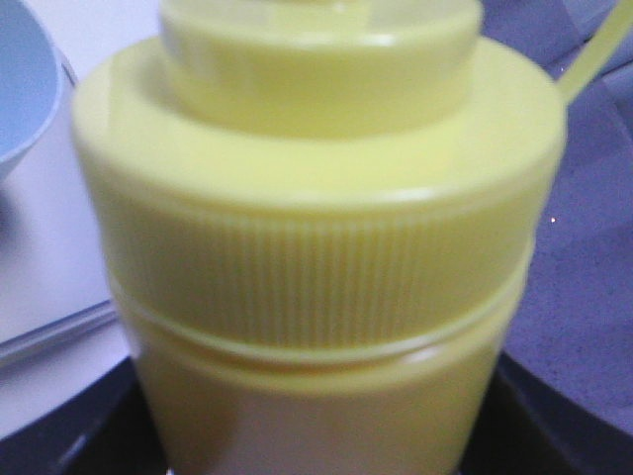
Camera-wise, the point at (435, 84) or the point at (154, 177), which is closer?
The point at (154, 177).

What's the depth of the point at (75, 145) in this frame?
231 millimeters.

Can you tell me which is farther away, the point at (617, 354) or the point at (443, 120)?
The point at (617, 354).

